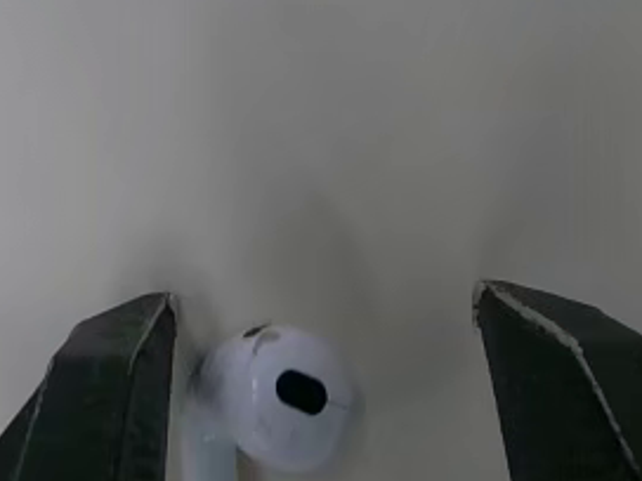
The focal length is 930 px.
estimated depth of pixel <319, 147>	3.8 inches
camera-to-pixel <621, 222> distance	4.0 inches
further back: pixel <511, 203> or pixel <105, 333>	Pixel <511, 203>
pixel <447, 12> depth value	3.7 inches
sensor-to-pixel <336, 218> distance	3.9 inches
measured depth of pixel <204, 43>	3.7 inches
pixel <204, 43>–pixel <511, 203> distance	1.5 inches
